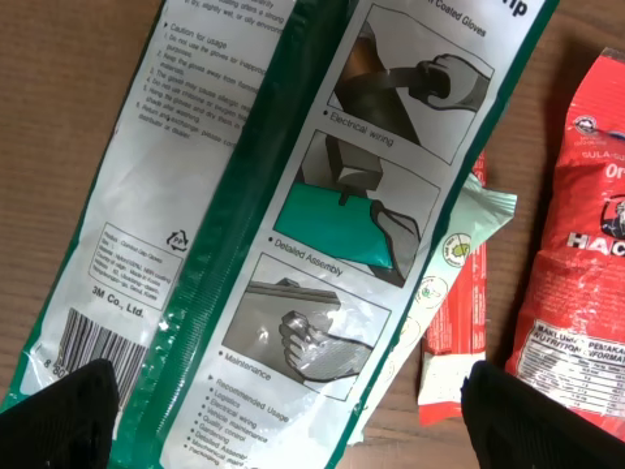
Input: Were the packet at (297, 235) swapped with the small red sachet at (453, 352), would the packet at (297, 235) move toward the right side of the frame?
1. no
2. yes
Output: 2
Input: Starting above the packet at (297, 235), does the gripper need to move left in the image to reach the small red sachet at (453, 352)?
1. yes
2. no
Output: 2
